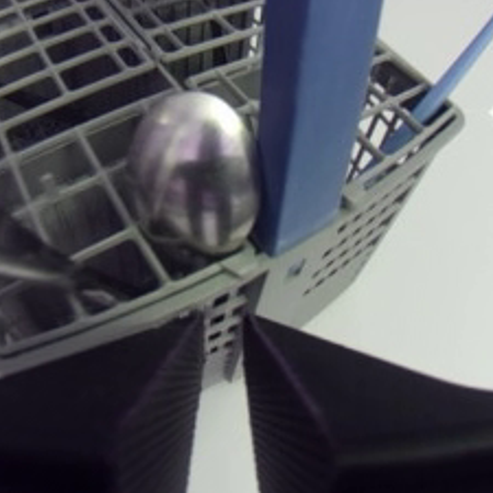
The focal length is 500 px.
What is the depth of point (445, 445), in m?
0.04
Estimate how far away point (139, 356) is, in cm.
7.2
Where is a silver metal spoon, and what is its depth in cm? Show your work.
Location: (196, 174)
Opposite edges: (184, 93), (201, 252)
Size in the image = sqrt((201 - 184)^2 + (252 - 93)^2) = 160 px
True size ≈ 3.3 cm
Distance = focal length * true size / size in the image = 500 * 3.3 / 160 = 10.3 cm
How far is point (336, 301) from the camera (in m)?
0.23
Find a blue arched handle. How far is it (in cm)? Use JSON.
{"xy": [329, 23], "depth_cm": 7.5}
